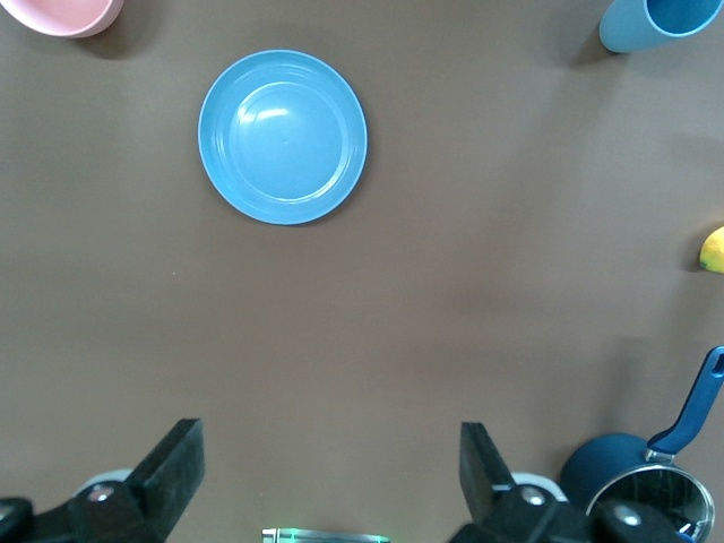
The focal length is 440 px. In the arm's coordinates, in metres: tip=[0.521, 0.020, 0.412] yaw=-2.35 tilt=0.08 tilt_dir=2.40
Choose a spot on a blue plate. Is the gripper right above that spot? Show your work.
Blue plate: at (284, 136)
Going straight down, the gripper lands at: (352, 257)
Offset right in the image ≈ -0.080 m
Offset up in the image ≈ 0.152 m
Image right, in the arm's axes = (cos(yaw), sin(yaw)) = (cos(-2.35), sin(-2.35)) = (-0.703, -0.711)
Image up, in the arm's axes = (-sin(yaw), cos(yaw)) = (0.711, -0.703)
Move = offset right · image right + offset up · image up = -0.080 · (-0.703, -0.711) + 0.152 · (0.711, -0.703) = (0.164, -0.050) m
New position = tip + move = (0.521, 0.020) + (0.164, -0.050) = (0.685, -0.030) m
Length of the move = √(0.164² + (-0.050)²) = 0.171 m
Lined up (within 0.02 m)? 0.171 ≥ 0.02, so no
